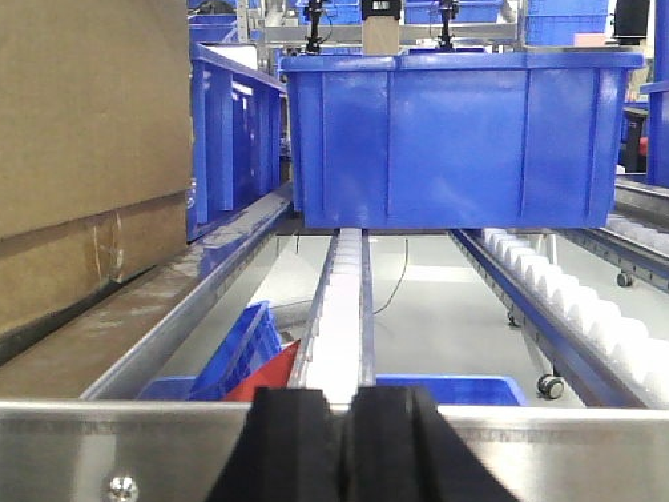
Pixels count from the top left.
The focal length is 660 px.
### Between the carton at <35, 127> and the blue bin at <462, 135>, how much farther out is the latter?
14.0 inches

### For this image, determine the depth of the surface at <454, 215>.
26.6 inches

### Determine the distance from the carton at <35, 127> to the blue bin at <462, 135>.
17.7 inches

### Tell me whether the surface at <274, 191> is closer to the camera than the surface at <67, 349>.
no

### The surface at <536, 204> to the surface at <454, 215>, how far?
3.3 inches

### i need the depth for the surface at <536, 204>
26.3 inches

### What's the camera depth reading for the surface at <170, 101>?
20.1 inches

